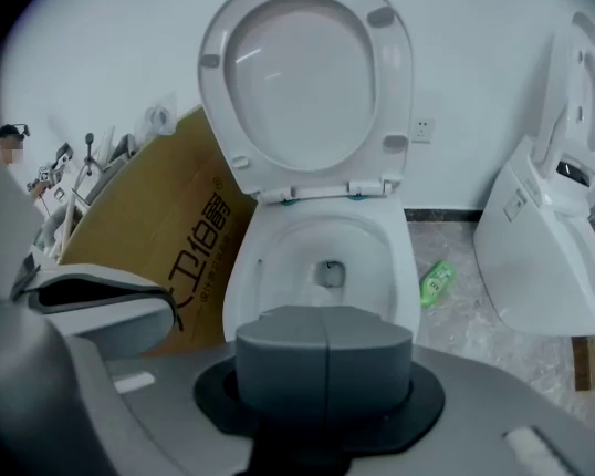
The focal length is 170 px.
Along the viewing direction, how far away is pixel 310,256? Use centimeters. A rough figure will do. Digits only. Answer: 48
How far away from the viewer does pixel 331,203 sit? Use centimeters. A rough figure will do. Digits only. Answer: 37
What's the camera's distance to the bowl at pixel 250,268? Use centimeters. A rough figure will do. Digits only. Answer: 35
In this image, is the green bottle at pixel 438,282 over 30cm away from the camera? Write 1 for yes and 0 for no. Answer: 1
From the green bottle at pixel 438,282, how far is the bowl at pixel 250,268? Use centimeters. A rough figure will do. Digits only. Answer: 65
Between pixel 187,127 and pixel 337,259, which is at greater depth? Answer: pixel 337,259
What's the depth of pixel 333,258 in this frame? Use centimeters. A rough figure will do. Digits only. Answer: 48
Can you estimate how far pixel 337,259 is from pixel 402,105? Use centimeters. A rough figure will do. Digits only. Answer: 39
